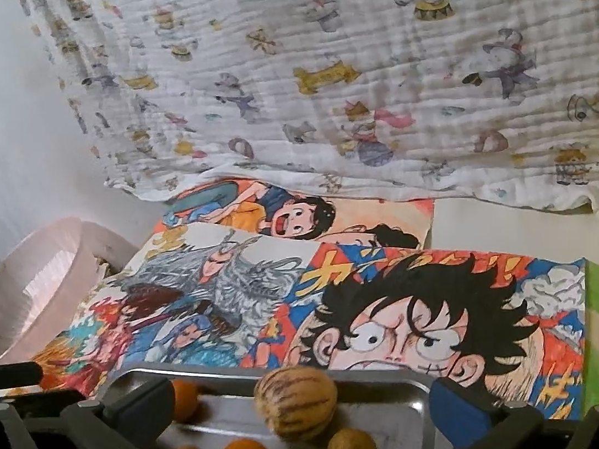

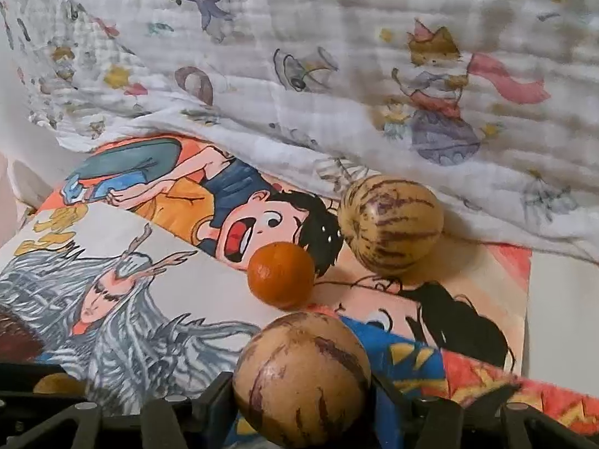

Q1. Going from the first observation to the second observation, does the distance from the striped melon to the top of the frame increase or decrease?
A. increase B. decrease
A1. B

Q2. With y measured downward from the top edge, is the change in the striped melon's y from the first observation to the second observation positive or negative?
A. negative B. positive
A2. A

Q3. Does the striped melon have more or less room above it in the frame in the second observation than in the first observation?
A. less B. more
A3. A

